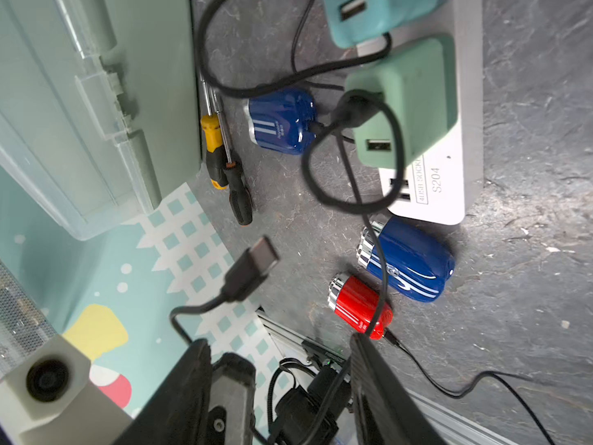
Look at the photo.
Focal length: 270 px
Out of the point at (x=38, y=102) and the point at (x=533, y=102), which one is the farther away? The point at (x=38, y=102).
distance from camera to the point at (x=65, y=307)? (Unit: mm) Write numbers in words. Five hundred thirty-one millimetres.
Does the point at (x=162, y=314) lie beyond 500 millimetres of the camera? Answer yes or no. Yes.
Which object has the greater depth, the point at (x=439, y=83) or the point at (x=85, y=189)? The point at (x=85, y=189).
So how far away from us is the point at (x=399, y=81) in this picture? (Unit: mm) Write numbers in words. One hundred millimetres.
